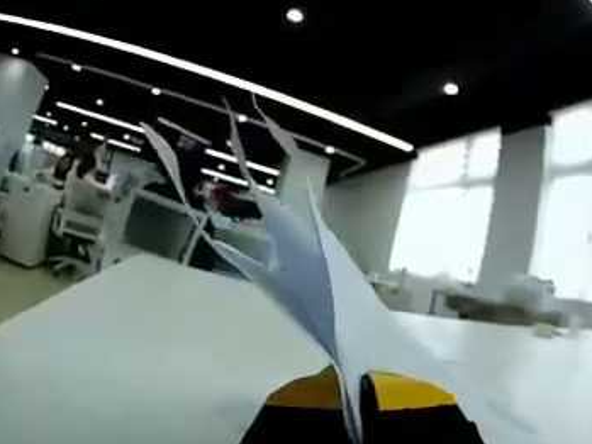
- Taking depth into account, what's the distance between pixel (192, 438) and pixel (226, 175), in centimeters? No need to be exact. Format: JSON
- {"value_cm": 654}
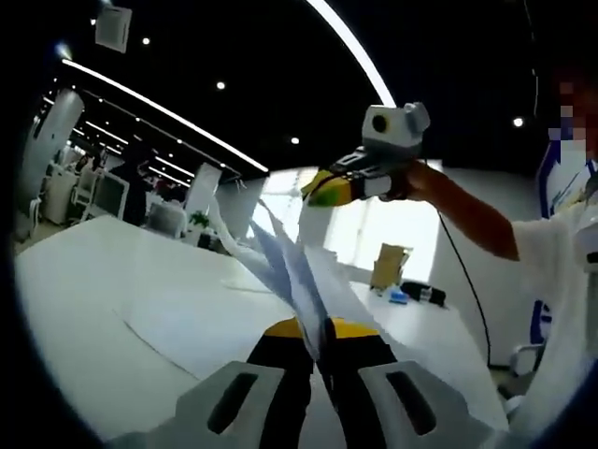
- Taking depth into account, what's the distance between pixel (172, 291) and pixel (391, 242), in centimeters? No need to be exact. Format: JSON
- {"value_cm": 265}
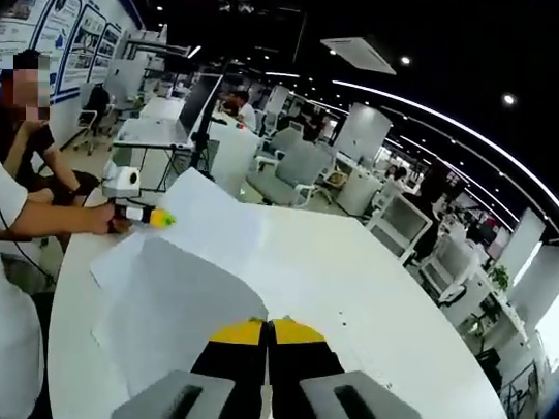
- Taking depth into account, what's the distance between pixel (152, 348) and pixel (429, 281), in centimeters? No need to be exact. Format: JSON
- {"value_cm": 248}
